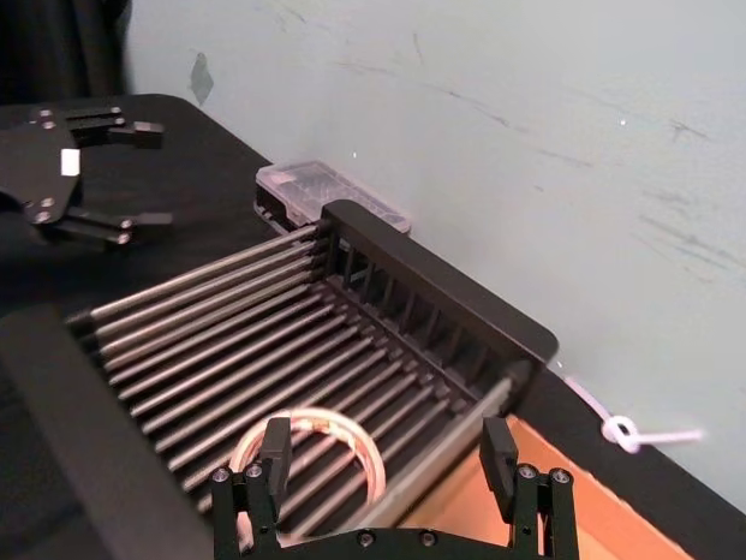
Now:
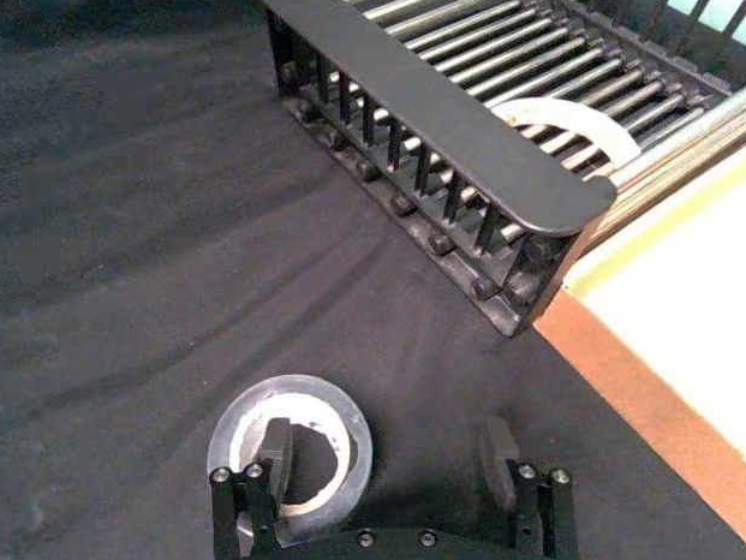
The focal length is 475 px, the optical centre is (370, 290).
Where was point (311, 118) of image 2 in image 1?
hidden
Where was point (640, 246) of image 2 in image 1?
out of view
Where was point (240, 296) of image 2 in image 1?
out of view
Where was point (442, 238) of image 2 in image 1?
out of view
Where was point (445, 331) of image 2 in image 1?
out of view
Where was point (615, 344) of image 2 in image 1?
out of view
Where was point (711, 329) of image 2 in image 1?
out of view
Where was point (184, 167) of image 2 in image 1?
out of view
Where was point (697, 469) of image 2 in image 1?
out of view
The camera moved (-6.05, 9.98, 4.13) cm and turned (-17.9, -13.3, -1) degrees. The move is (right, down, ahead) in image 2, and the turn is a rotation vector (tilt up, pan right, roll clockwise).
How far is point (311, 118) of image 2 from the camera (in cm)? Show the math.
Same point in image 1: hidden, so can't triangulate
Depth by eye ≈ 29.6 cm
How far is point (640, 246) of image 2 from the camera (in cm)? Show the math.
Same point in image 1: out of view, so can't triangulate
Depth by eye ≈ 23.4 cm
